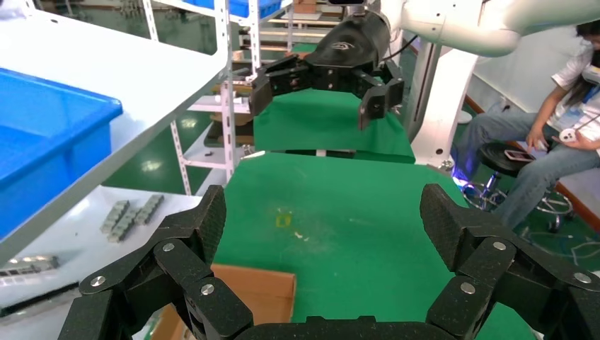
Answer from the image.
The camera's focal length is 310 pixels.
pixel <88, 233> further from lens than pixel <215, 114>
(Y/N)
N
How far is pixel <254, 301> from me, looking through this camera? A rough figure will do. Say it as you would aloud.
Five hundred nine millimetres
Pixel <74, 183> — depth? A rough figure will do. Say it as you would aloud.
Three hundred five millimetres
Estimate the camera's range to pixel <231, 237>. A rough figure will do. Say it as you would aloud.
Six hundred thirty-three millimetres
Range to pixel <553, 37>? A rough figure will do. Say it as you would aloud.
Two thousand six hundred six millimetres
